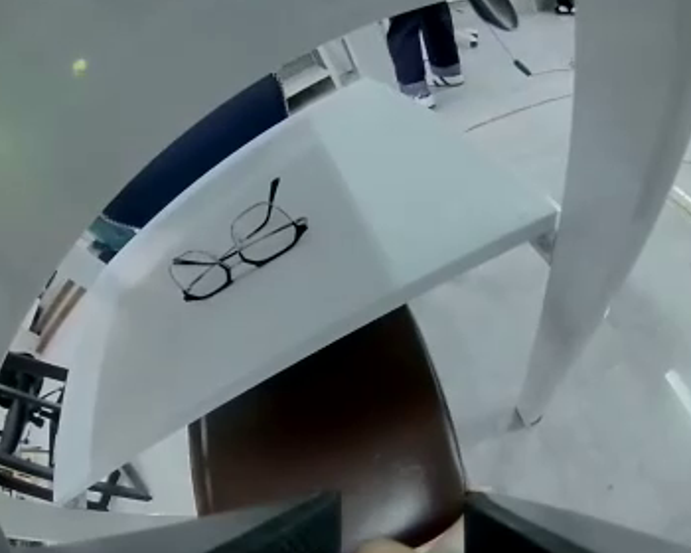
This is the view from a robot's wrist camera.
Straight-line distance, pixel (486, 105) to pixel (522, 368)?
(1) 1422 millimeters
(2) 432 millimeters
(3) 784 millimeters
(1) 1422 millimeters
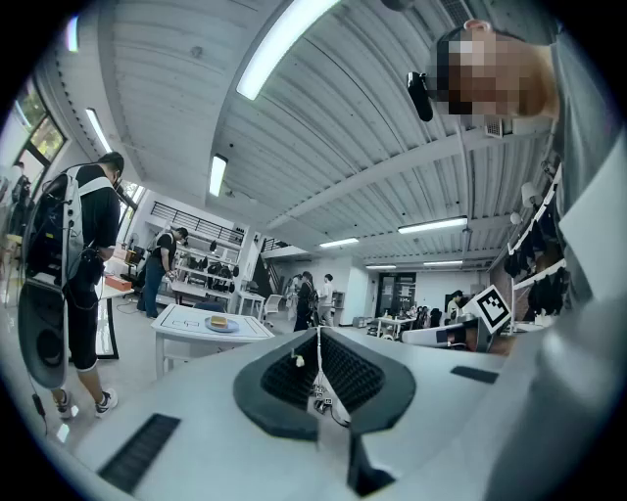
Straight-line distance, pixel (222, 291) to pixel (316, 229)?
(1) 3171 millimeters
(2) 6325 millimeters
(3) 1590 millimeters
(1) 3171 millimeters
